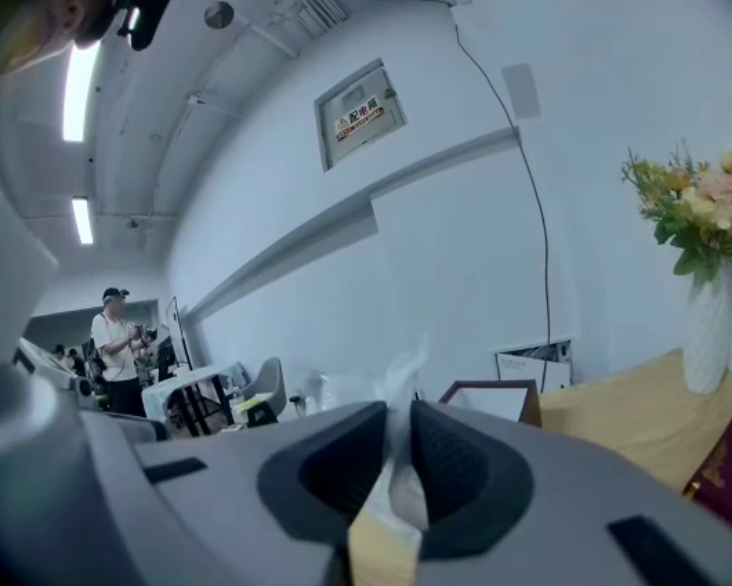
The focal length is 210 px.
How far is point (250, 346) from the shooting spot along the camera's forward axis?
1832 mm

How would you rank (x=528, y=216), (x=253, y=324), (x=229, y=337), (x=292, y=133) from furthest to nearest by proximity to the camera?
(x=229, y=337) → (x=253, y=324) → (x=292, y=133) → (x=528, y=216)

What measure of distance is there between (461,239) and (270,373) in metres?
1.359

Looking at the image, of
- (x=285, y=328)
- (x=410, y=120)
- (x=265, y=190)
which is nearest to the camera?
(x=410, y=120)

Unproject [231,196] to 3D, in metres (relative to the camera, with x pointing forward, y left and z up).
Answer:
(1.595, 1.179, 0.821)

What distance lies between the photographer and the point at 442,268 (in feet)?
2.516

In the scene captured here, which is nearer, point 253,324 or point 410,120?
point 410,120

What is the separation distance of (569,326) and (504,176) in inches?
23.69

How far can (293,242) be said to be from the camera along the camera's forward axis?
129.8 centimetres

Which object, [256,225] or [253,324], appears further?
[253,324]

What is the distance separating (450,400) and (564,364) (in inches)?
20.00

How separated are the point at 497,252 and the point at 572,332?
0.408 metres

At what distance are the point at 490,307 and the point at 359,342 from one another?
70.2 cm

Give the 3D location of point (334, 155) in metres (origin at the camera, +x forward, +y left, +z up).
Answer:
(1.004, 0.181, 0.729)

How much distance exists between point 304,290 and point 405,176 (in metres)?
0.898

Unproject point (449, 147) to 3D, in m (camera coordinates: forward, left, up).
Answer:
(0.655, -0.300, 0.557)

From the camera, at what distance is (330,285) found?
1.202 meters

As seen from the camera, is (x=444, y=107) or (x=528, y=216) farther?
(x=444, y=107)

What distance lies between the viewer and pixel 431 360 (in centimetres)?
82.4

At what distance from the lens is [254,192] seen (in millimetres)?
1375

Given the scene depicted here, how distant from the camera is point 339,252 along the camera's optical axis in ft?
3.765

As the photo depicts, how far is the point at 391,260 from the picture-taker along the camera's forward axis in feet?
2.886

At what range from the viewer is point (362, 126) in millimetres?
901
